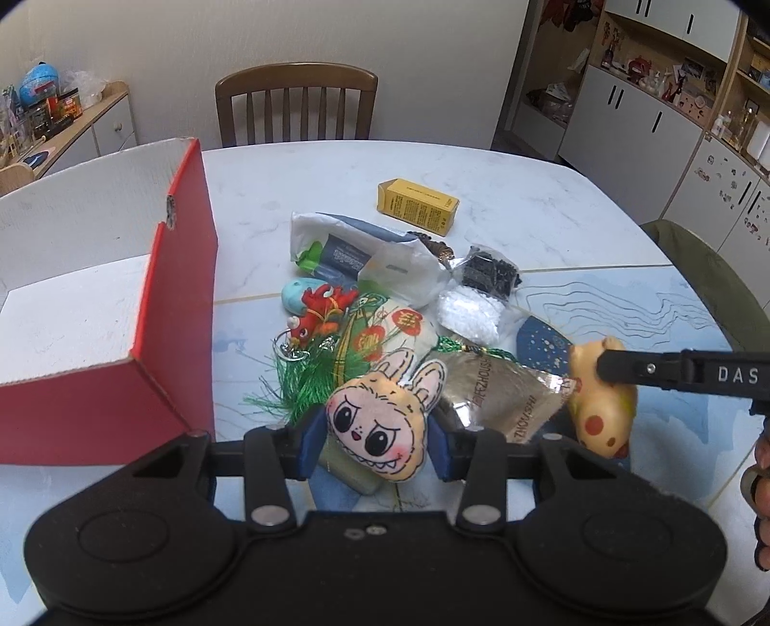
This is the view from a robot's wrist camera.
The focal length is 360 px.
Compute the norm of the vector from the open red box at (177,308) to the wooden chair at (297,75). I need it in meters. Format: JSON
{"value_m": 0.924}

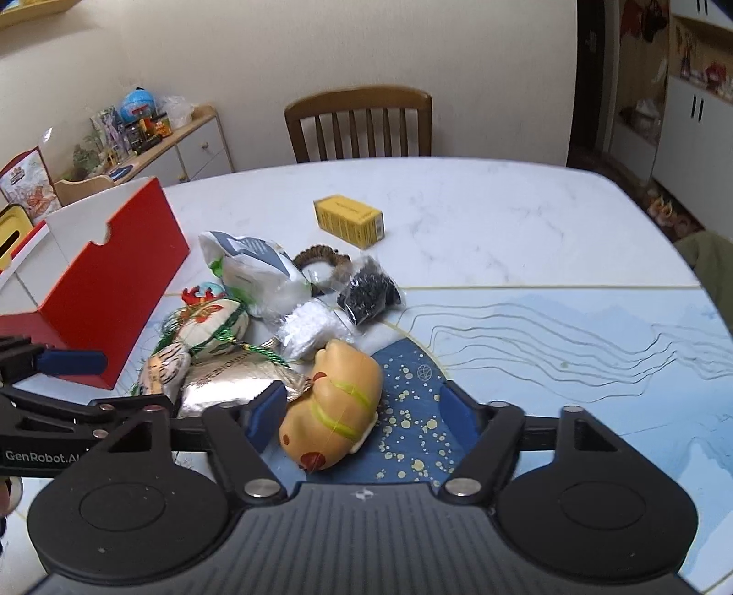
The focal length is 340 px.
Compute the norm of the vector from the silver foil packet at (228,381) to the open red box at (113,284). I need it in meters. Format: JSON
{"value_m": 0.177}

